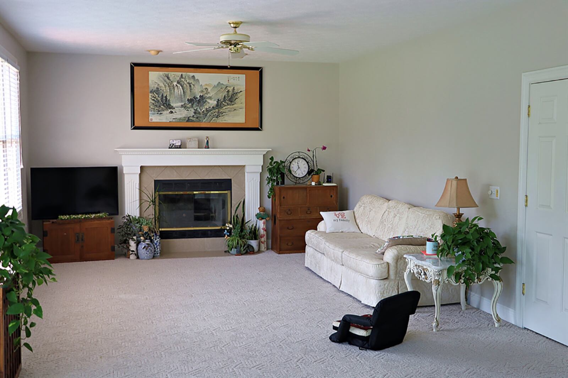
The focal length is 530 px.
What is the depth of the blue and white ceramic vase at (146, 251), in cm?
740.2
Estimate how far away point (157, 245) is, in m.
7.60
